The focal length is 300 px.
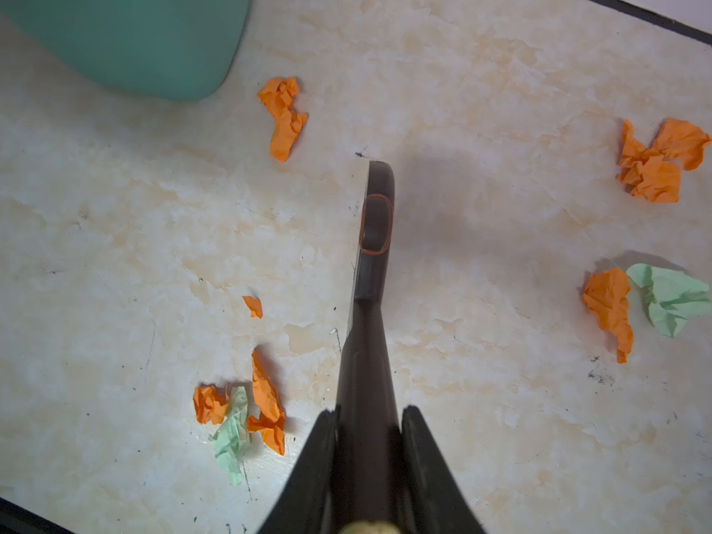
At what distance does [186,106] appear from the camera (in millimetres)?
340

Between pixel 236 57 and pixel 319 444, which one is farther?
pixel 236 57

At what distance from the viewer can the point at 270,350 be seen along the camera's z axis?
11.98 inches

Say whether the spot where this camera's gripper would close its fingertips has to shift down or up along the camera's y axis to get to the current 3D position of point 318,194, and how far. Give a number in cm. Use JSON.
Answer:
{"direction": "up", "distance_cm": 12.0}

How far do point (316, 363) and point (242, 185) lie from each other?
0.193 metres

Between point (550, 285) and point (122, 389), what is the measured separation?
1.436ft

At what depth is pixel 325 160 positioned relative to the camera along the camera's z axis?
0.328m

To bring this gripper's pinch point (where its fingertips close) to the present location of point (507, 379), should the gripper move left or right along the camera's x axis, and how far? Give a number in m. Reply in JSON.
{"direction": "right", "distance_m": 0.148}

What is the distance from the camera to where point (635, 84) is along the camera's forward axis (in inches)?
13.18

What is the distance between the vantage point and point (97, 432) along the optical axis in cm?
29.8

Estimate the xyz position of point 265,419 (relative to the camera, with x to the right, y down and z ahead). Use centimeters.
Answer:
(-8.5, 13.4, 29.2)

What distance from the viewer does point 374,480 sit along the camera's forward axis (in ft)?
0.219

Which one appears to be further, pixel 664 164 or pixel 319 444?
pixel 664 164

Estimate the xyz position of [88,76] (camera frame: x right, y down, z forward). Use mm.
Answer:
(-295, -197, 334)

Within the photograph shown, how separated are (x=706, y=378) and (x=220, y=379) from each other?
485mm

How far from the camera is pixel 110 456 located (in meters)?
0.295

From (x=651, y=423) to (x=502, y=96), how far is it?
35.4cm

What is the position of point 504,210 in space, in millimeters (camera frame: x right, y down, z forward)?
(162, -58, 317)

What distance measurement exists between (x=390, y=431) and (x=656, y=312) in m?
0.357

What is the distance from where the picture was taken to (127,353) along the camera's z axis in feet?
1.004

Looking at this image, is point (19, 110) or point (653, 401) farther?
point (19, 110)

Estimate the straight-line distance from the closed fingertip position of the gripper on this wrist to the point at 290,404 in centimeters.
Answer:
22.5

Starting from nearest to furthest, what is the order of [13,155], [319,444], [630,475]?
[319,444], [630,475], [13,155]

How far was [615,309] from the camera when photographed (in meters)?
0.280

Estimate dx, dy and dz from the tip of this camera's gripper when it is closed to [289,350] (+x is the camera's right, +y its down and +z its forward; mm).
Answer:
(-68, 30, 207)

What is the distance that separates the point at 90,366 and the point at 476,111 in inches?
18.62

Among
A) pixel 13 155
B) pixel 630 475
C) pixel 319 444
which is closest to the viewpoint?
pixel 319 444
